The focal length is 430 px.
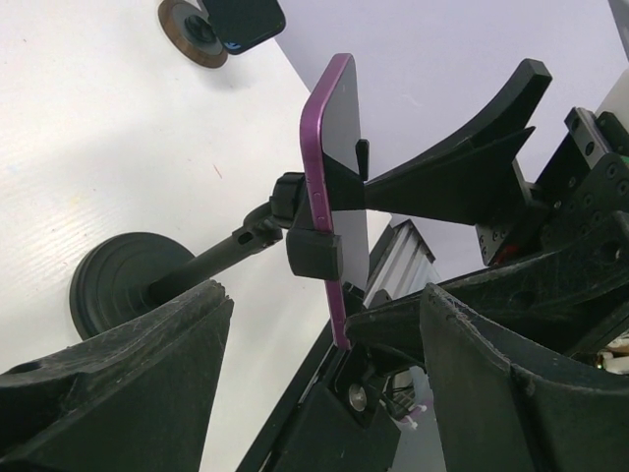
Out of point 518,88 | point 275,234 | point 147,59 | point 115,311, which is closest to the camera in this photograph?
point 518,88

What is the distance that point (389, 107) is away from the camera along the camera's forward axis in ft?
2.29

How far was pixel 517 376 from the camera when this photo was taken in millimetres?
68

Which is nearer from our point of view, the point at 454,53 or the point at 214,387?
the point at 214,387

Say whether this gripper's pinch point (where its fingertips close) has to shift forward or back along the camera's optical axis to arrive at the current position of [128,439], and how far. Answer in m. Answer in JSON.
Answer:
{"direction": "back", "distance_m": 0.068}

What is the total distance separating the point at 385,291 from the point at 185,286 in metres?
0.36

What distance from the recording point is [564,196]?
0.654ft

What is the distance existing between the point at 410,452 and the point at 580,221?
442 mm

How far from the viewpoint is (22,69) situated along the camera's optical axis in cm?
35.0

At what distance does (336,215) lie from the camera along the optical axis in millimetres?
181

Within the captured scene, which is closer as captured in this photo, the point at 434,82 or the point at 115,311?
the point at 115,311

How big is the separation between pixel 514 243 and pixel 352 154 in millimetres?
99

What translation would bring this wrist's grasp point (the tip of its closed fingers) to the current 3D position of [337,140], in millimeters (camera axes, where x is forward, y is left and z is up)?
(24, -7, 57)

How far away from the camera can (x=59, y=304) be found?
0.983 ft

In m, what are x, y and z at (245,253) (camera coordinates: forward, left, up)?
(0.269, 0.043, -0.011)

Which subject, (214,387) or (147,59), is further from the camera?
(147,59)

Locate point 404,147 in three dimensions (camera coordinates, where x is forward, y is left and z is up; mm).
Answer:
(719, -153, 151)

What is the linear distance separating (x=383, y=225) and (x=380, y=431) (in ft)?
1.09

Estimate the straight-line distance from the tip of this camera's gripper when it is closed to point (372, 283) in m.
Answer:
0.47

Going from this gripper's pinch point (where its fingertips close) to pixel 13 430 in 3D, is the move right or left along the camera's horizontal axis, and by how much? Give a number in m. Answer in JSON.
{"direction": "left", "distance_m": 0.041}

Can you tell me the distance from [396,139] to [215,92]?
326 mm

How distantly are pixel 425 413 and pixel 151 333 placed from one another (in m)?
0.56

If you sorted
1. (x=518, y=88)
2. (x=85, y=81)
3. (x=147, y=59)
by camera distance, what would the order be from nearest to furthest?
(x=518, y=88), (x=85, y=81), (x=147, y=59)

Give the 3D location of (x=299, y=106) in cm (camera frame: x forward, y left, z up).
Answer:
(65.6, 2.3, 19.8)

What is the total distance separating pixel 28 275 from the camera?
0.29 m

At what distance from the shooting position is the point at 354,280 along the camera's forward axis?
0.23 m

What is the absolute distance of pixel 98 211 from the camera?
34.9 centimetres
